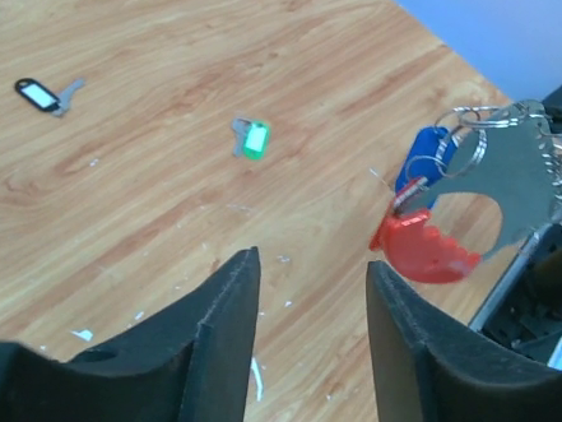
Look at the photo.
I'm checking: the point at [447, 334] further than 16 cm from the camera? No.
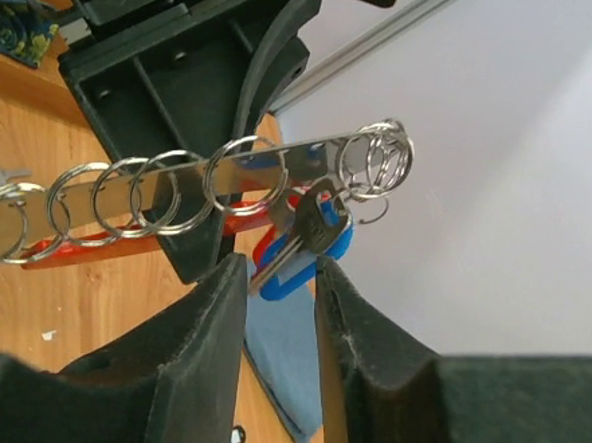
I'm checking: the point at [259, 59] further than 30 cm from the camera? No.
